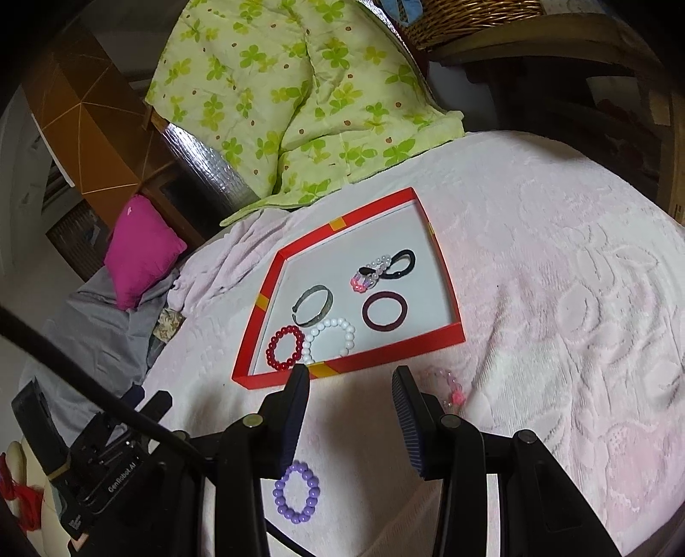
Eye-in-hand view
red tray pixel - column 388, row 350
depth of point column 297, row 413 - 94 mm
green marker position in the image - no green marker in this image
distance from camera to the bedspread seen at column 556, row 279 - 194 mm
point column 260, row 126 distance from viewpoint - 718 mm
